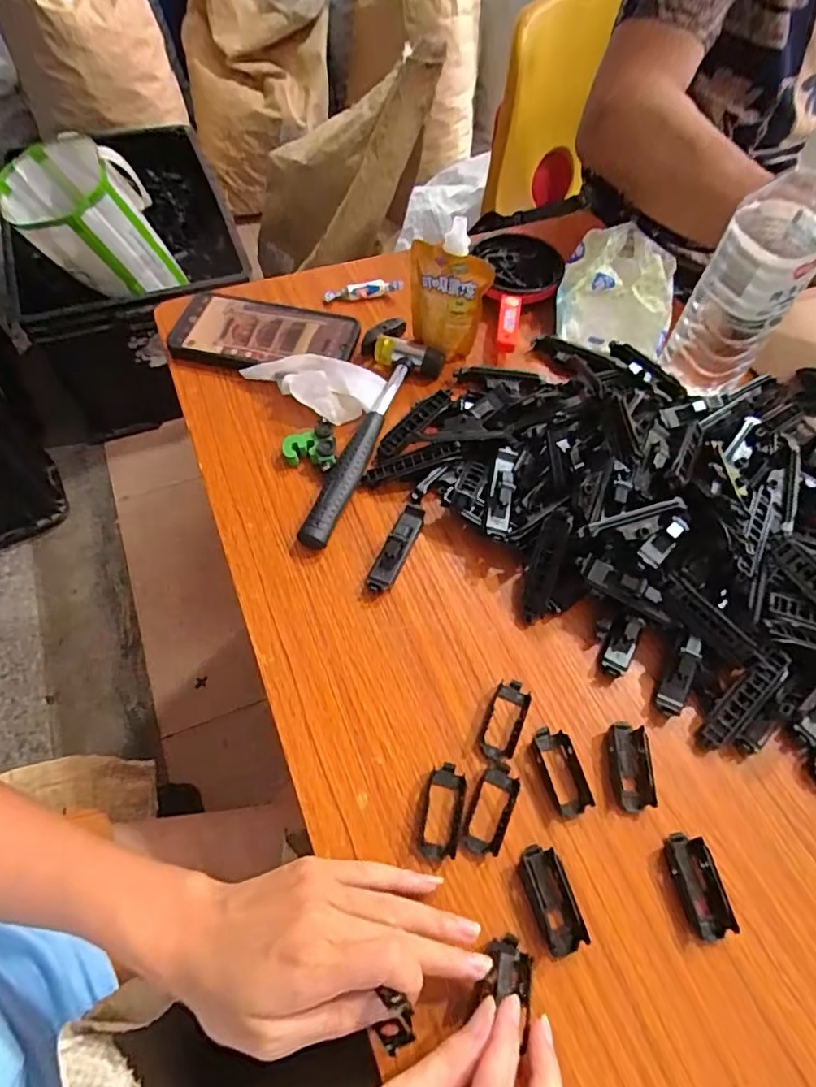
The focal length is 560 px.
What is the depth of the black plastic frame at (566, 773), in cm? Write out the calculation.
Edge pixels: (543, 727), (578, 817)
Physical span ~ 5.9 cm
Span in pixels = sqrt((578 - 543)**2 + (817 - 727)**2) = 97 px
Depth = focal length * physical span / span in pixels = 560 * 5.9 / 97 = 34.1 cm
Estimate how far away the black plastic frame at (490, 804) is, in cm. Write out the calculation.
Edge pixels: (504, 766), (473, 856)
Physical span ~ 5.5 cm
Span in pixels = sqrt((504 - 473)**2 + (856 - 766)**2) = 95 px
Depth = focal length * physical span / span in pixels = 560 * 5.5 / 95 = 32.4 cm
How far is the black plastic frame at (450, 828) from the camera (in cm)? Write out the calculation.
Edge pixels: (448, 762), (432, 862)
Physical span ~ 5.9 cm
Span in pixels = sqrt((448 - 432)**2 + (862 - 762)**2) = 101 px
Depth = focal length * physical span / span in pixels = 560 * 5.9 / 101 = 32.7 cm
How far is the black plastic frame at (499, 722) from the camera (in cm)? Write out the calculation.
Edge pixels: (516, 681), (490, 761)
Physical span ~ 5.3 cm
Span in pixels = sqrt((516 - 490)**2 + (761 - 681)**2) = 84 px
Depth = focal length * physical span / span in pixels = 560 * 5.3 / 84 = 35.3 cm
